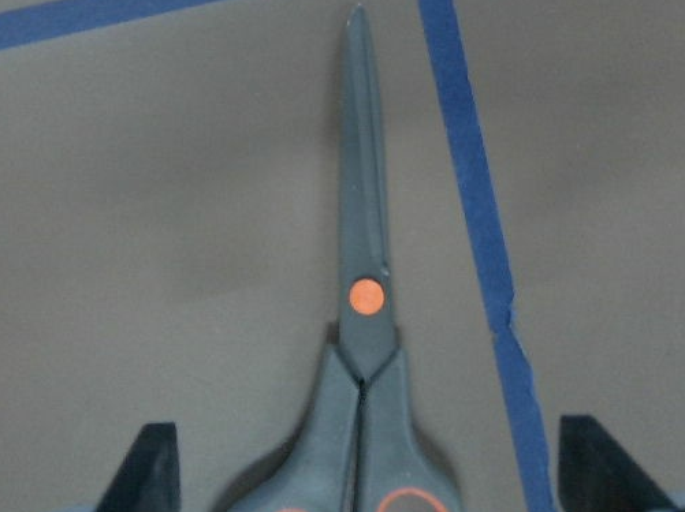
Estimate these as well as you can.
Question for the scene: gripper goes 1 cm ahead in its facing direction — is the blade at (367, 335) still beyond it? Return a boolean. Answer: True
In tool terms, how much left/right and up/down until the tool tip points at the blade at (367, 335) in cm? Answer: Right: 0.2 cm and up: 1.7 cm.
